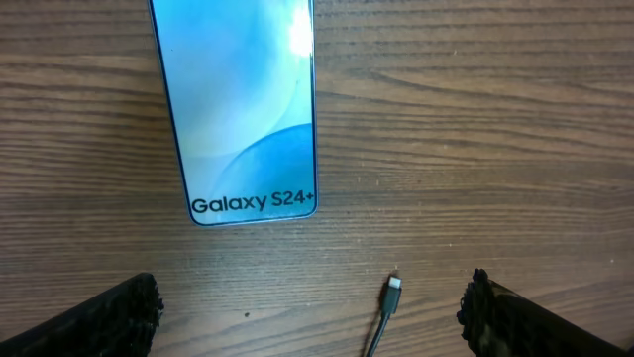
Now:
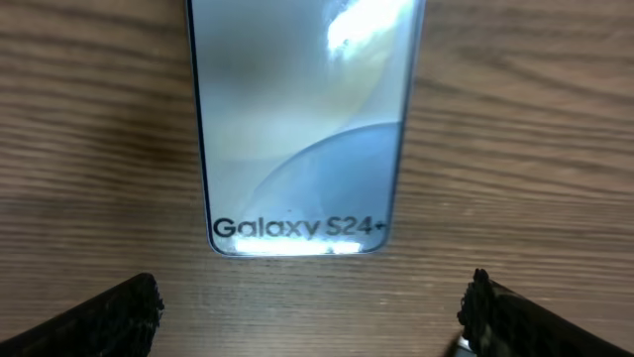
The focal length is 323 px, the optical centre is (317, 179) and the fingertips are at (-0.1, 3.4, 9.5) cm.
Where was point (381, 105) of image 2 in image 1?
[298, 112]
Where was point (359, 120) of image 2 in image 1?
[283, 123]
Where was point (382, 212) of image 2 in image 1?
[311, 186]
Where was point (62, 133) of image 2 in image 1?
[81, 149]
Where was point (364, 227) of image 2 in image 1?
[298, 198]
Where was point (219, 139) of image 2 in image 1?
[190, 143]
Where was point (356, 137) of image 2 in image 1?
[283, 135]
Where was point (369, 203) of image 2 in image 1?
[299, 180]
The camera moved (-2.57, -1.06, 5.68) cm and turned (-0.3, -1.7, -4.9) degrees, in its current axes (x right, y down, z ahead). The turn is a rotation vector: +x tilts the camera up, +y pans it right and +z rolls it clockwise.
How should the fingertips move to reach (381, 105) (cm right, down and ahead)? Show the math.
Same point in image 1: (298, 112)
Lens distortion: small
Corrected for the turn = (298, 112) rotated by (0.3, 1.7, 4.9) degrees = (313, 109)
Parallax in x = 313 - 381 = -68 px
Pixels from centre = 313 - 317 = -4 px
Depth = (focal length * move right - pixels from centre * move ahead) / parallax = (323 * (-2.57) - (-4) * 5.68) / (-68) = (-830.11 - (-22.72)) / (-68) = -807.39 / (-68) = 11.9 cm
Right of the camera = (x - centre x) * depth / focal length = (381 - 317) * 11.9 / 323 = 2.4 cm
Down from the camera = (y - centre y) * depth / focal length = (105 - 179) * 11.9 / 323 = -2.7 cm
Offset = (right, down, depth) - fingertips = (2.4, -2.7, 11.9) - (-0.1, 3.4, 9.5) = (2.5, -6.1, 2.4) cm
Between the fingers? no
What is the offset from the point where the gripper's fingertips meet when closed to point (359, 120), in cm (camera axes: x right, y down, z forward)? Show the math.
Same point in image 1: (283, 123)
Lens distortion: small
Corrected for the turn = (283, 123) rotated by (0.3, 1.7, 4.9) degrees = (298, 119)
Parallax in x = 298 - 359 = -61 px
Pixels from centre = 298 - 317 = -19 px
Depth = (focal length * move right - pixels from centre * move ahead) / parallax = (323 * (-2.57) - (-19) * 5.68) / (-61) = (-830.11 - (-107.92)) / (-61) = -722.19 / (-61) = 11.8 cm
Right of the camera = (x - centre x) * depth / focal length = (359 - 317) * 11.8 / 323 = 1.5 cm
Down from the camera = (y - centre y) * depth / focal length = (120 - 179) * 11.8 / 323 = -2.2 cm
Offset = (right, down, depth) - fingertips = (1.5, -2.2, 11.8) - (-0.1, 3.4, 9.5) = (1.6, -5.6, 2.3) cm
Between the fingers? no
